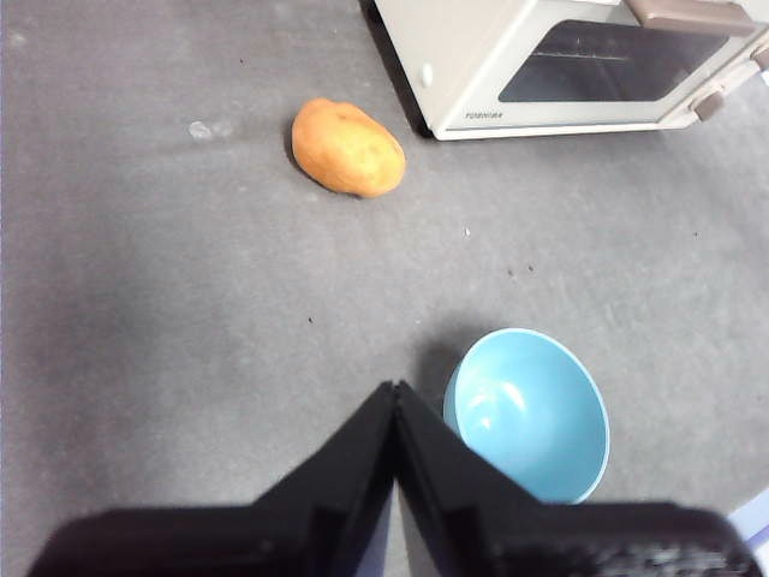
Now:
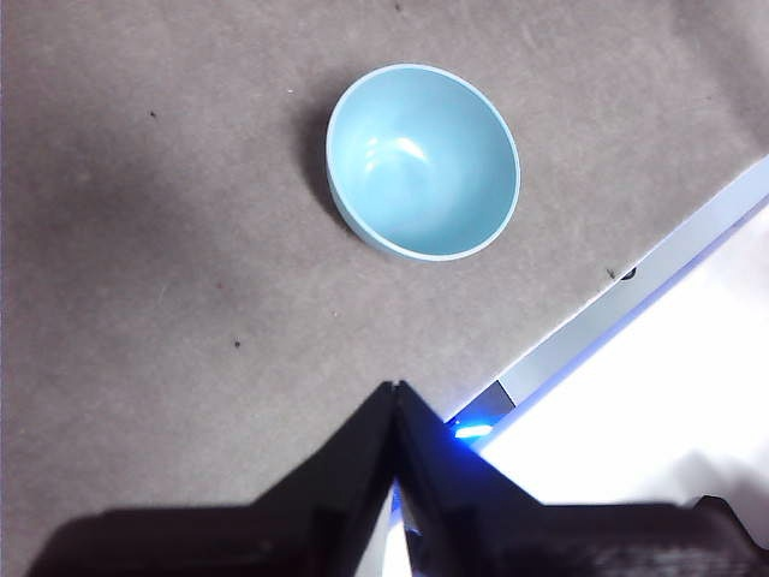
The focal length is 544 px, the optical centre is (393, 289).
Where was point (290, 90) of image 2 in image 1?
[417, 321]
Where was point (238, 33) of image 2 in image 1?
[388, 268]
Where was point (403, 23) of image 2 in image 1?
[512, 285]
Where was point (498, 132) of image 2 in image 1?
[591, 400]
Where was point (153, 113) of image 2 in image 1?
[310, 319]
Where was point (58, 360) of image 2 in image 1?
hidden
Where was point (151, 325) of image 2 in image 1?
hidden
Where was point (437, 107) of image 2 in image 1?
[541, 365]
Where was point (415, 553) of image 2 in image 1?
on the gripper
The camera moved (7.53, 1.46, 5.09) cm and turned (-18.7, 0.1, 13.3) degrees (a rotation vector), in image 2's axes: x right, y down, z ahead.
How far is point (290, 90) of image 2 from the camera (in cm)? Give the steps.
Same point in image 1: (417, 321)
Lens distortion: small
With the camera's turn undone = (417, 321) rotated by (18.7, -0.1, -13.3) degrees = (403, 135)
Parallax in x = 403 - 290 = 113 px
Pixels from centre = 403 - 393 = 10 px
Depth = (focal length * move right - pixels from centre * move ahead) / parallax = (544 * 7.53 - 10 * 5.09) / 113 = (4096.32 - 50.9) / 113 = 4045.42 / 113 = 35.8 cm
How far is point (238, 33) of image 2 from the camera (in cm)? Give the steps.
Same point in image 1: (388, 268)
Lens distortion: small
With the camera's turn undone = (388, 268) rotated by (18.7, -0.1, -13.3) degrees = (360, 85)
Parallax in x = 360 - 238 = 122 px
Pixels from centre = 360 - 393 = -33 px
Depth = (focal length * move right - pixels from centre * move ahead) / parallax = (544 * 7.53 - (-33) * 5.09) / 122 = (4096.32 - (-167.97)) / 122 = 4264.29 / 122 = 35.0 cm
